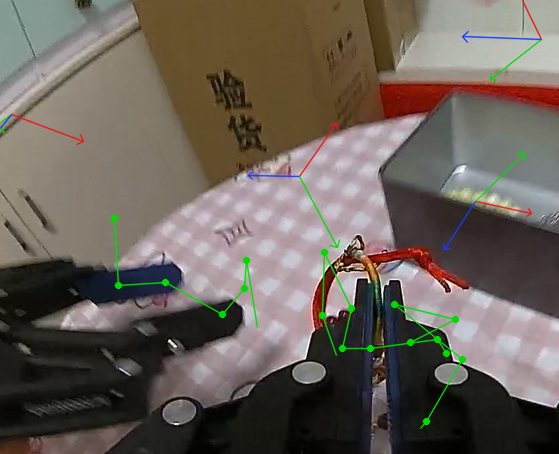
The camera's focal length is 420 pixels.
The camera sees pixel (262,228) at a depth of 30.7 cm.
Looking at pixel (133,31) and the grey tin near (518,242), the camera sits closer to the grey tin near (518,242).
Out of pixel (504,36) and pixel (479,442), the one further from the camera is pixel (504,36).
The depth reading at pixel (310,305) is 24.7 cm.
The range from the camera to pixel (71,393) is 10.9 cm.
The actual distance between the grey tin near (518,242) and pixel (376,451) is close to 11.9 cm.
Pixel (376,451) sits 17.3 cm from the camera.
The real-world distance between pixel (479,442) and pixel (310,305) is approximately 18.9 cm.
